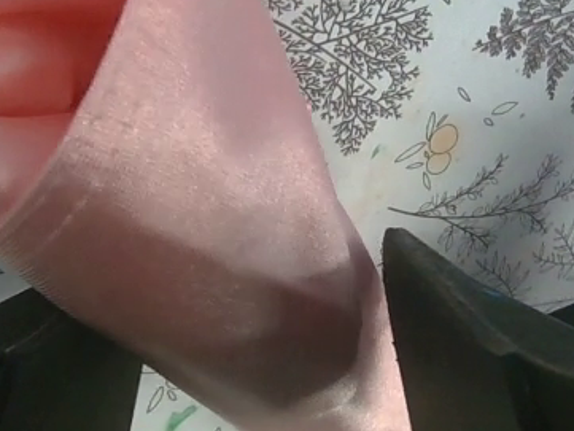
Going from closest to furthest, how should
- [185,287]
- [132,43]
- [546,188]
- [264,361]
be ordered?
[132,43]
[185,287]
[264,361]
[546,188]

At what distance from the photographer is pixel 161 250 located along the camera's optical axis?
0.093 meters

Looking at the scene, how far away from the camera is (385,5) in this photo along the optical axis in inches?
5.72

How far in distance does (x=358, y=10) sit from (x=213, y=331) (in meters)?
0.081

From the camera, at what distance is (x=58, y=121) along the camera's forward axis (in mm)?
86

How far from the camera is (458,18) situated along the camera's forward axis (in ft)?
0.516

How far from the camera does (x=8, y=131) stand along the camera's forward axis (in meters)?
0.082

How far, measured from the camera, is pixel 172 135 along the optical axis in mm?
86

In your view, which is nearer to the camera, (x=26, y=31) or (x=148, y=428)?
(x=26, y=31)

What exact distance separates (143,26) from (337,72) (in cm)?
7.9

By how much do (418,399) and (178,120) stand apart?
0.067 metres

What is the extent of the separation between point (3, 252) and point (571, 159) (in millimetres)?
187

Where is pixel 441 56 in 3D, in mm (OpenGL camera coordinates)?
(40, 42, -161)

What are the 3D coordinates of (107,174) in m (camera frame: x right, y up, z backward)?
(-0.024, 0.005, -0.081)

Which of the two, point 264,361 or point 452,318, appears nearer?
point 452,318

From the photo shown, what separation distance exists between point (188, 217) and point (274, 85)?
1.03 inches

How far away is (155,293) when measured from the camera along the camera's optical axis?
0.097m

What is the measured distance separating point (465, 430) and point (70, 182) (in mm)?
63

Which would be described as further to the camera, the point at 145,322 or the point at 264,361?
the point at 264,361

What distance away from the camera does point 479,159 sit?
0.623 feet

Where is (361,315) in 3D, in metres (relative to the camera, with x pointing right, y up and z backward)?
(0.016, -0.022, -0.138)

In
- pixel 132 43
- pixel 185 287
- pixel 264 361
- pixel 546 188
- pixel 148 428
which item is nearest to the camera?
pixel 132 43

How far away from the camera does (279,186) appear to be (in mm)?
105
